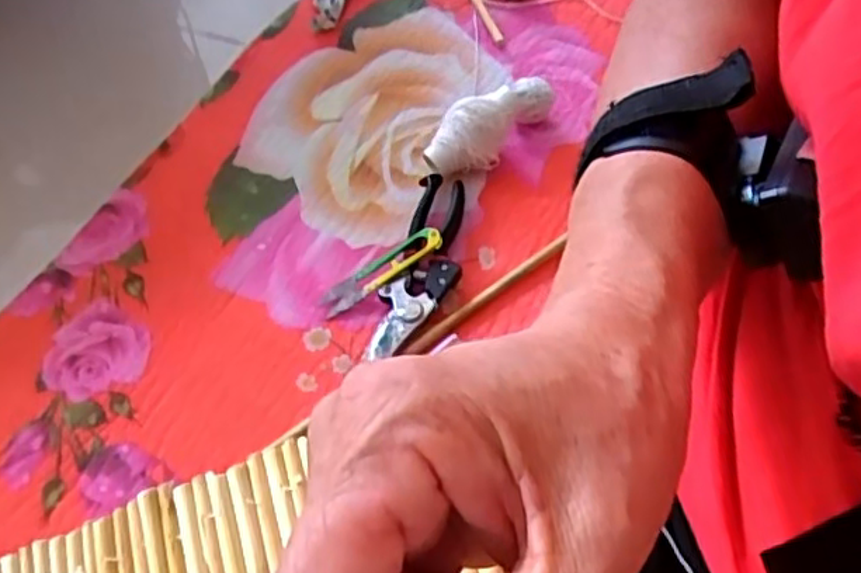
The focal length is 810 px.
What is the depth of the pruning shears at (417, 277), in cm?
72.2
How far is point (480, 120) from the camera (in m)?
0.764
